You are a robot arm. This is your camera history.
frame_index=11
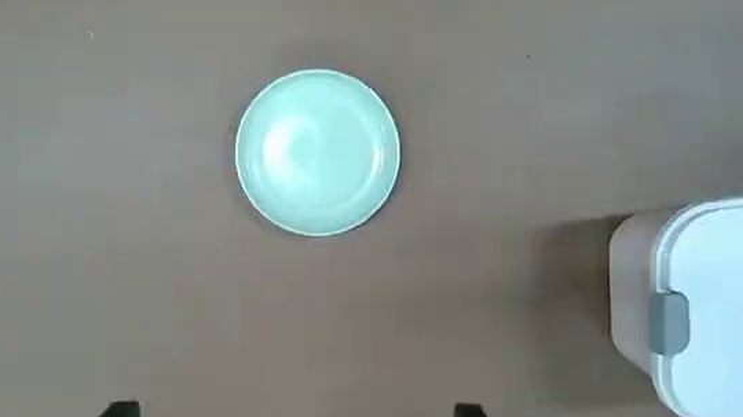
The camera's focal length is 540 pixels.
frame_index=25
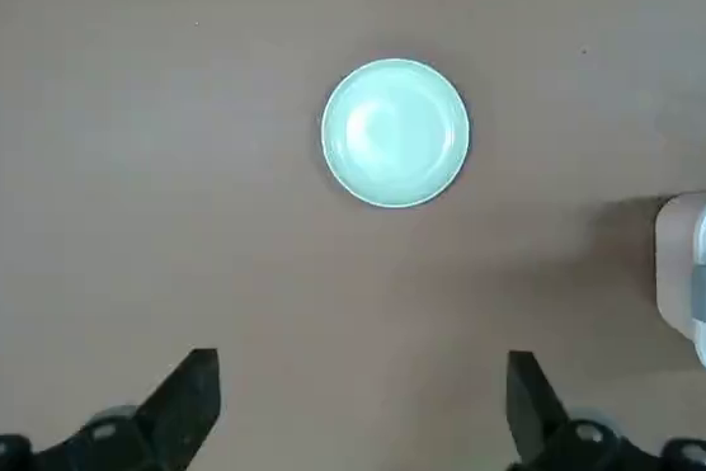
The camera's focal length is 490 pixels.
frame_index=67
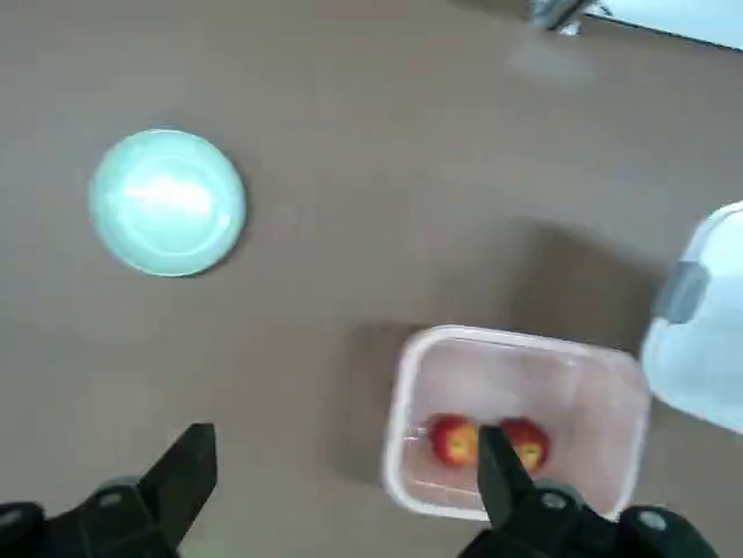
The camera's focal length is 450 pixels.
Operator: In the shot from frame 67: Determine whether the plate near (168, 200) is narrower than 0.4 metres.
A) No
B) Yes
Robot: B
